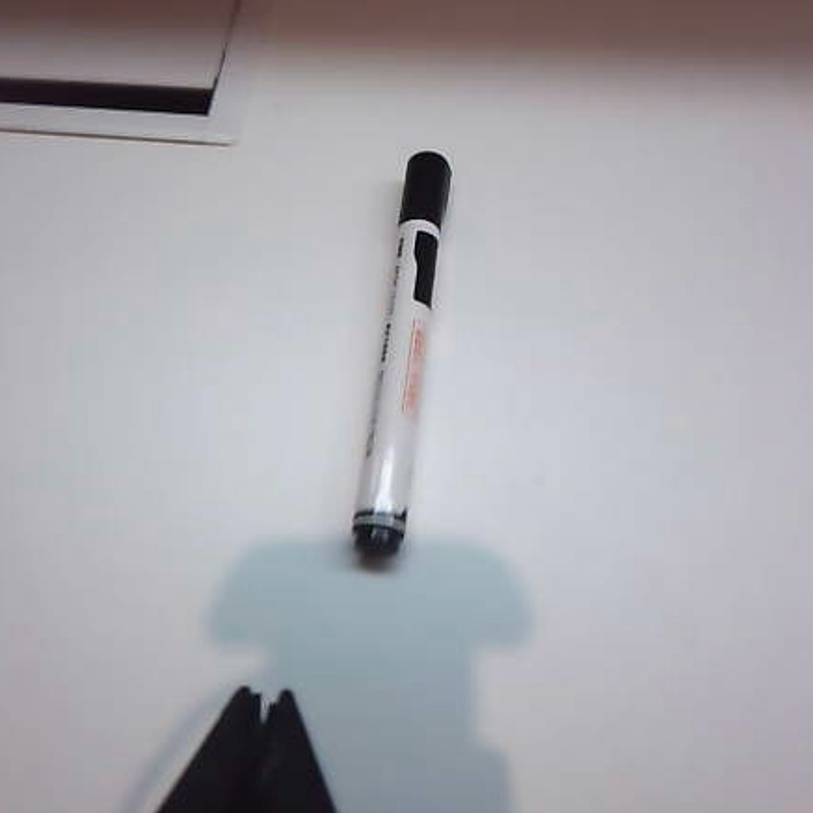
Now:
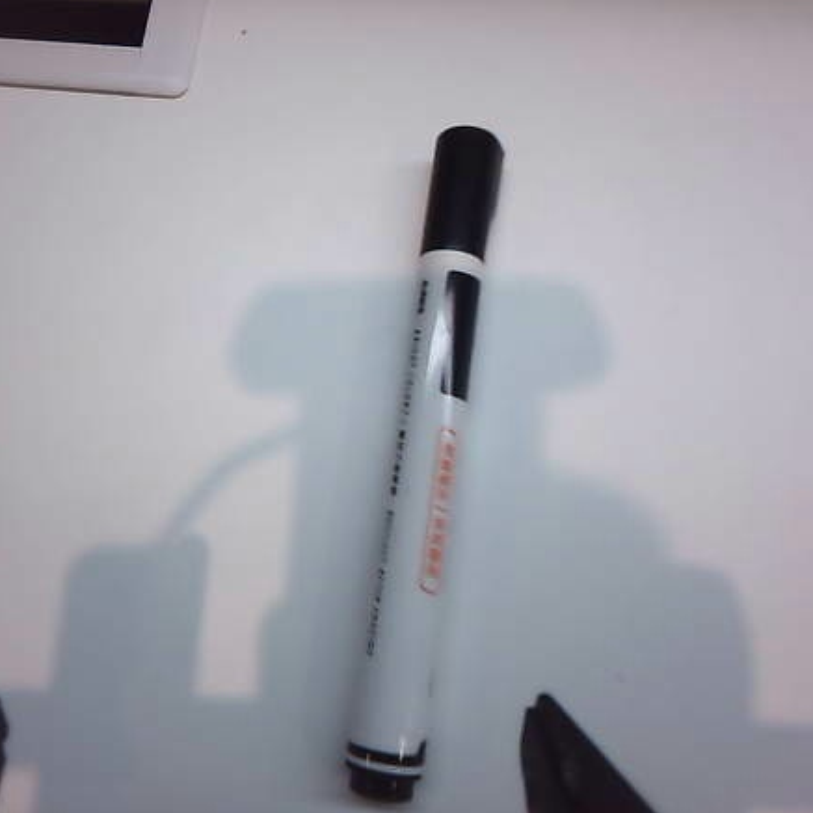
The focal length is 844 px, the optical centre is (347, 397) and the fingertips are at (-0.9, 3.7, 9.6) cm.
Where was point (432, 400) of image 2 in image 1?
[408, 304]
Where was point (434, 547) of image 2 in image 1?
[411, 390]
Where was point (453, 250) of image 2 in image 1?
[420, 219]
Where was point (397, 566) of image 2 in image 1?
[387, 401]
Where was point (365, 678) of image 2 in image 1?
[365, 470]
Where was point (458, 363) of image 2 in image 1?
[425, 285]
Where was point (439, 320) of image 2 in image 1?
[412, 259]
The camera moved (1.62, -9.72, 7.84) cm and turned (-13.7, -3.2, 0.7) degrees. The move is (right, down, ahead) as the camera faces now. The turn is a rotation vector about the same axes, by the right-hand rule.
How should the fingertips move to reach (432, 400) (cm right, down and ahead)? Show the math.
In image 1: (408, 304)
Lens distortion: small
Corrected for the turn = (408, 304) rotated by (13.7, 3.2, -0.7) degrees = (458, 88)
Disparity in y = 88 − 400 = -312 px
Pixels from centre = 88 − 397 = -309 px
Depth = (focal length × move down − pixels from centre × move ahead) / disparity = (844 × (-9.72) − (-309) × 7.84) / (-312) = (-8203.68 − (-2422.56)) / (-312) = -5781.12 / (-312) = 18.5 cm
Right of the camera = (x − centre x) × depth / focal length = (432 − 347) × 18.5 / 844 = 1.9 cm
Down from the camera = (y − centre y) × depth / focal length = (400 − 397) × 18.5 / 844 = 0.1 cm
Offset = (right, down, depth) − fingertips = (1.9, 0.1, 18.5) − (-0.9, 3.7, 9.6) = (2.8, -3.6, 8.9) cm
Would the fingertips close on that exact spot? no
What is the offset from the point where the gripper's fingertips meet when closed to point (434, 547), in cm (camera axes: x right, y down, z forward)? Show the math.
In image 1: (411, 390)
Lens distortion: small
Corrected for the turn = (411, 390) rotated by (13.7, 3.2, -0.7) degrees = (460, 182)
Disparity in y = 182 − 547 = -365 px
Pixels from centre = 182 − 397 = -215 px
Depth = (focal length × move down − pixels from centre × move ahead) / disparity = (844 × (-9.72) − (-215) × 7.84) / (-365) = (-8203.68 − (-1685.6)) / (-365) = -6518.08 / (-365) = 17.9 cm
Right of the camera = (x − centre x) × depth / focal length = (434 − 347) × 17.9 / 844 = 1.8 cm
Down from the camera = (y − centre y) × depth / focal length = (547 − 397) × 17.9 / 844 = 3.2 cm
Offset = (right, down, depth) − fingertips = (1.8, 3.2, 17.9) − (-0.9, 3.7, 9.6) = (2.7, -0.5, 8.3) cm
Would the fingertips close on that exact spot? no
